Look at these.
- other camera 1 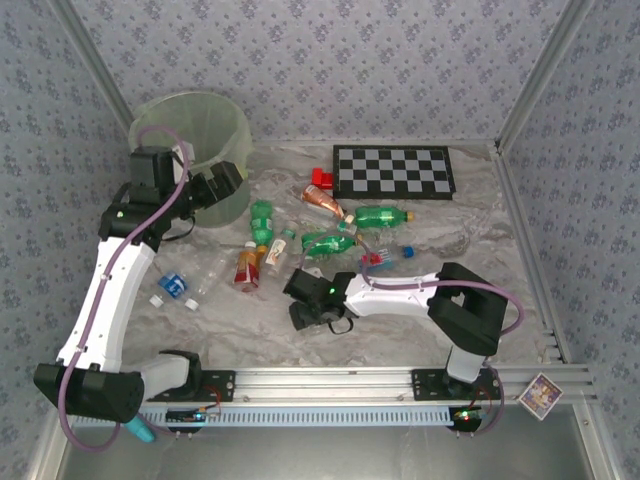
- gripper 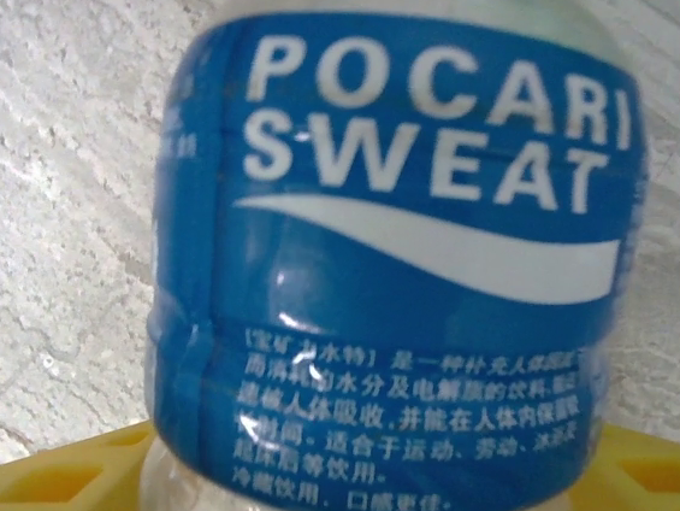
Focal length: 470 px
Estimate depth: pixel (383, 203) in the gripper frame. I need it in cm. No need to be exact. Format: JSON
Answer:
{"answer_cm": 4}
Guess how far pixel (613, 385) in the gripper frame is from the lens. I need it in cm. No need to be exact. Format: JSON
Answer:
{"answer_cm": 10}
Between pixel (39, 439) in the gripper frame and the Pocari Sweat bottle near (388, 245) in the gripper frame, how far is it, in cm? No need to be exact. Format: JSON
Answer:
{"answer_cm": 13}
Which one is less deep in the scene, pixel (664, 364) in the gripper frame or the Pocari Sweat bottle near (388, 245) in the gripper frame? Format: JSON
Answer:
{"answer": "Pocari Sweat bottle near (388, 245) in the gripper frame"}
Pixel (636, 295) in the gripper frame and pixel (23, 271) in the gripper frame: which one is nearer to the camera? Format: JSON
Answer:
{"answer": "pixel (636, 295) in the gripper frame"}
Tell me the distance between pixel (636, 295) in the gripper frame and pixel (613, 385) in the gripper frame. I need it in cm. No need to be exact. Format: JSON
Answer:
{"answer_cm": 2}
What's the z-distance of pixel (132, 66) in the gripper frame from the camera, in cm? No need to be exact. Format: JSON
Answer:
{"answer_cm": 11}
